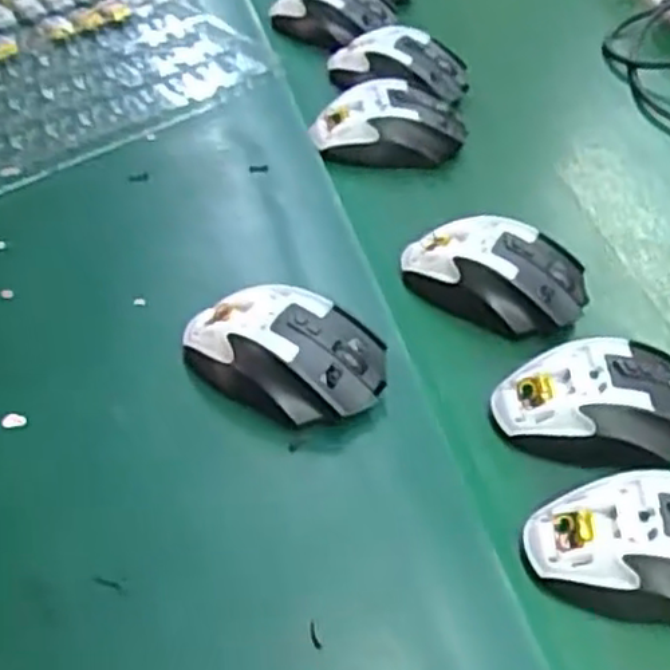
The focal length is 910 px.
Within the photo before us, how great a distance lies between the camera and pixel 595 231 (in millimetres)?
664

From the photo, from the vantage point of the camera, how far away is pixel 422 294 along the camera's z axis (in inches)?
23.38

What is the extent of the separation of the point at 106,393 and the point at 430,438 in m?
0.182

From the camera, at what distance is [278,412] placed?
48.5cm

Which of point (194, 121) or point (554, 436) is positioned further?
point (194, 121)

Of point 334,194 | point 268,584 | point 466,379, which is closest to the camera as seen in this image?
point 268,584

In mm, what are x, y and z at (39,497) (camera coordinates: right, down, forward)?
(-147, 81, 441)

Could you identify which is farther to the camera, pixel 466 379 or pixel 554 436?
pixel 466 379

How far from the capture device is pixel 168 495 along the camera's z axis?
0.448m

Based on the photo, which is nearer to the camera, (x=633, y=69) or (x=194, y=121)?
(x=194, y=121)

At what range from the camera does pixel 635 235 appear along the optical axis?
668 millimetres

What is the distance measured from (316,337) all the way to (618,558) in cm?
19.1

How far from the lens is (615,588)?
16.29 inches

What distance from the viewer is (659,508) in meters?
0.428

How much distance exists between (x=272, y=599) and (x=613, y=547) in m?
0.161

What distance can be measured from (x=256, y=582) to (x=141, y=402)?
0.428 feet

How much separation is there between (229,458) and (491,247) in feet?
0.729

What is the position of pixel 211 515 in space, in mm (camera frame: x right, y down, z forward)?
(-62, 89, 441)

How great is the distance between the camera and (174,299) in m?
0.558

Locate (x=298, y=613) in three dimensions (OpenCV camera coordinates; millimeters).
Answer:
(-17, 127, 403)

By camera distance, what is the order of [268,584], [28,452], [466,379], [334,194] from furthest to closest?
[334,194] → [466,379] → [28,452] → [268,584]

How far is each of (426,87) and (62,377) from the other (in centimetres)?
40.2

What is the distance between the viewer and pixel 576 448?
0.487m
